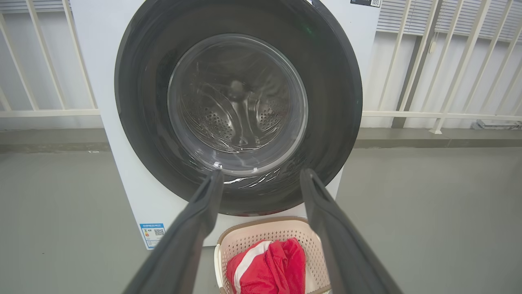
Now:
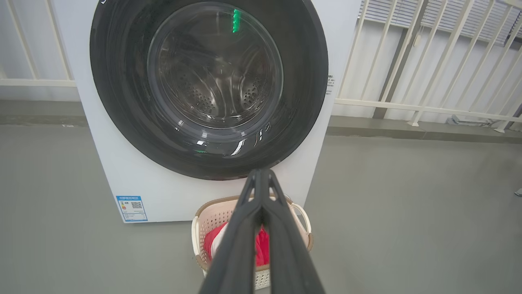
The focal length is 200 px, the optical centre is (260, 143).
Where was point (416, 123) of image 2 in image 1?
[439, 131]
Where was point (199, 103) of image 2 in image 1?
[216, 126]
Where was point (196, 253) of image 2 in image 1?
[220, 284]
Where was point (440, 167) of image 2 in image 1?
[471, 177]
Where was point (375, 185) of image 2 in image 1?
[402, 201]
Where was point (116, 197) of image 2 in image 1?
[140, 225]
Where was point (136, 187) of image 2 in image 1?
[158, 215]
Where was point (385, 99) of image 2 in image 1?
[404, 108]
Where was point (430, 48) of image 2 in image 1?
[448, 54]
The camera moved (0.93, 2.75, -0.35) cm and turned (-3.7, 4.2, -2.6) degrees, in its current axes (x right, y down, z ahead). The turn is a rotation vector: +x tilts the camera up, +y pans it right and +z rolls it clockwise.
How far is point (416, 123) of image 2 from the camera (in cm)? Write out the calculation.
Match in image 1: (439, 131)
Lens distortion: too large to triangulate
Depth by eye ≈ 157.7 cm
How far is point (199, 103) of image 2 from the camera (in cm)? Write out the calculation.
Match in image 1: (216, 126)
Lens distortion: small
With the camera's turn undone = (216, 126) rotated by (3.7, -4.2, 2.6) degrees = (201, 110)
Shift in y = 110 − 103 = 7 px, too small to triangulate
Depth by eye ≈ 50.8 cm
